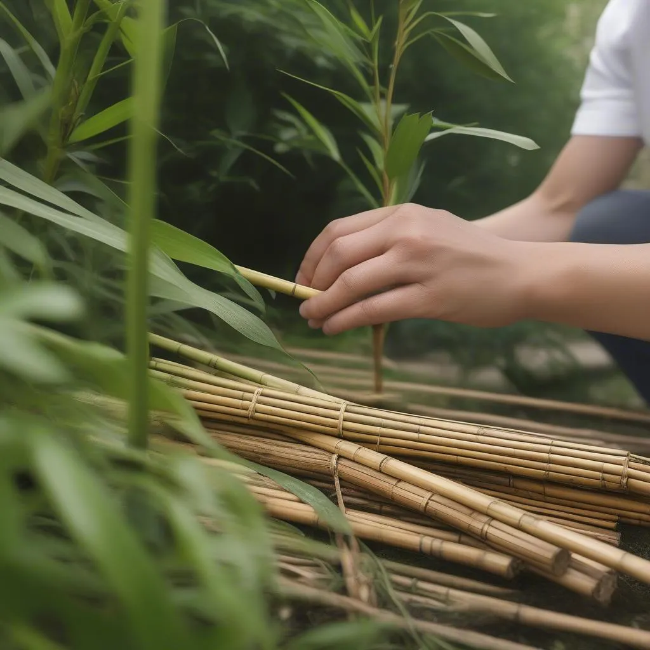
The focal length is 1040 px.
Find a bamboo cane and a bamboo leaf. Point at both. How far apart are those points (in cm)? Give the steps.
Bamboo cane: pixel (399, 538), depth: about 63.6 cm
Bamboo leaf: pixel (485, 134), depth: about 79.3 cm
Gap in the image plane: about 28.7 cm
Depth gap = 79.3 - 63.6 = 15.7 cm
Straight-line distance = sqrt(gap in the image plane^2 + depth gap^2) = sqrt(28.7^2 + 15.7^2) = 32.7 cm
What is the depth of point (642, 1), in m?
1.029
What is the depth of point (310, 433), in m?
0.712
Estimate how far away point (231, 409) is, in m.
0.717
